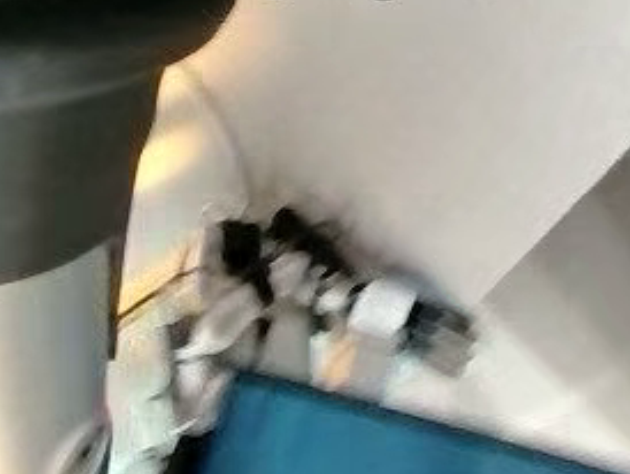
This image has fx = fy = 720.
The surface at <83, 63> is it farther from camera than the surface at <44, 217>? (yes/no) no
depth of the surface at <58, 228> 11.2 cm
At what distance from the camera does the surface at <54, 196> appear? 10.5 cm
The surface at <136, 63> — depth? 8.9 cm
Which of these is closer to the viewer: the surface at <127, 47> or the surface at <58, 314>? the surface at <127, 47>
